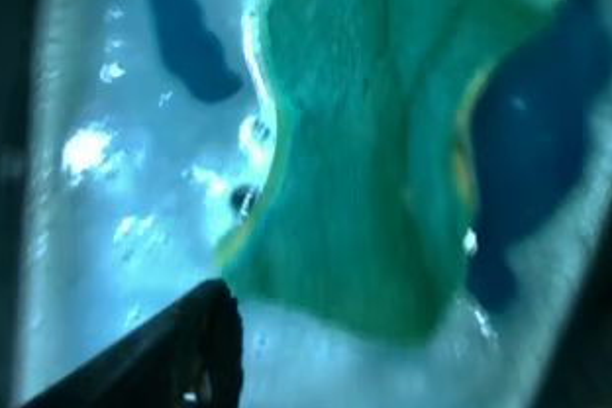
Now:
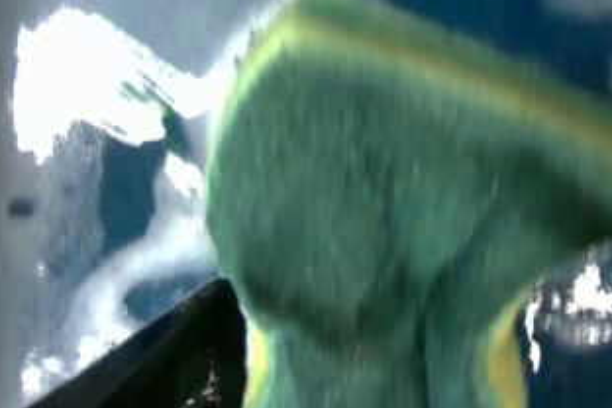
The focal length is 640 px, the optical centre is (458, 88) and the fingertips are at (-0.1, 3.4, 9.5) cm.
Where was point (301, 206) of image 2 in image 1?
[333, 0]
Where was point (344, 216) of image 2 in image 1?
[360, 9]
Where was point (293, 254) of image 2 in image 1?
[325, 34]
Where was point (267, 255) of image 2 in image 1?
[308, 35]
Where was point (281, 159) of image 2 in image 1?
out of view
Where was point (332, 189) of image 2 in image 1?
out of view
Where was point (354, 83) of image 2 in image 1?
out of view
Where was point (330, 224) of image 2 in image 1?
[350, 13]
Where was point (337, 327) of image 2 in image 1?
[348, 95]
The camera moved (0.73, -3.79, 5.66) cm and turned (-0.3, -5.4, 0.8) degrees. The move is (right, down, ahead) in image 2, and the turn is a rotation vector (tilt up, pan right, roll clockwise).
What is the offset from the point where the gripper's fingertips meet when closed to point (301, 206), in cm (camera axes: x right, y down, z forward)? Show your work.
Same point in image 1: (333, 0)
Lens distortion: small
Corrected for the turn = (333, 0) rotated by (0.3, 5.4, -0.8) degrees = (393, -1)
Disparity in y = -1 - 206 = -207 px
Pixels from centre = -1 - 88 = -89 px
Depth = (focal length · move down - pixels from centre · move ahead) / disparity = (640 · (-3.79) - (-89) · 5.66) / (-207) = (-2425.6 - (-503.74)) / (-207) = -1921.86 / (-207) = 9.3 cm
Right of the camera = (x - centre x) · depth / focal length = (301 - 458) · 9.3 / 640 = -2.3 cm
Down from the camera = (y - centre y) · depth / focal length = (206 - 88) · 9.3 / 640 = 1.7 cm
From the fingertips = (right, down, depth) - fingertips = (-2.3, 1.7, 9.3) - (-0.1, 3.4, 9.5) = (-2.2, -1.7, -0.2) cm
Would the fingertips close on that exact spot? maybe
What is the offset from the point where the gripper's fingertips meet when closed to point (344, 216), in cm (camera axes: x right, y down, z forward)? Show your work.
Same point in image 1: (360, 9)
Lens distortion: small
Corrected for the turn = (360, 9) rotated by (0.3, 5.4, -0.8) degrees = (420, 7)
Disparity in y = 7 - 216 = -209 px
Pixels from centre = 7 - 88 = -81 px
Depth = (focal length · move down - pixels from centre · move ahead) / disparity = (640 · (-3.79) - (-81) · 5.66) / (-209) = (-2425.6 - (-458.46)) / (-209) = -1967.14 / (-209) = 9.4 cm
Right of the camera = (x - centre x) · depth / focal length = (344 - 458) · 9.4 / 640 = -1.7 cm
Down from the camera = (y - centre y) · depth / focal length = (216 - 88) · 9.4 / 640 = 1.9 cm
From the fingertips = (right, down, depth) - fingertips = (-1.7, 1.9, 9.4) - (-0.1, 3.4, 9.5) = (-1.6, -1.5, -0.1) cm
Would the fingertips close on that exact spot? maybe
